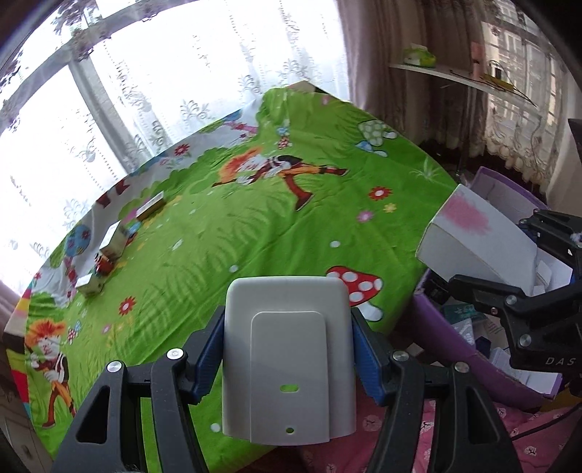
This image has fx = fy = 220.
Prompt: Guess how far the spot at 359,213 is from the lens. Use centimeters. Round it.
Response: Approximately 27 cm.

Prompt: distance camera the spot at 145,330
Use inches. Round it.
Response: Close to 9 in.

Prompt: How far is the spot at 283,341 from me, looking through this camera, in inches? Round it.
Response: I'd say 4 in.

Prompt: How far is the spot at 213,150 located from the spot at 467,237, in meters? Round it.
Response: About 0.56 m apart.

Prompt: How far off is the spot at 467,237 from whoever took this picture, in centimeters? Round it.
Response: Roughly 10 cm from the viewpoint.

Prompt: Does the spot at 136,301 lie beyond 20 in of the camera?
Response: Nope.

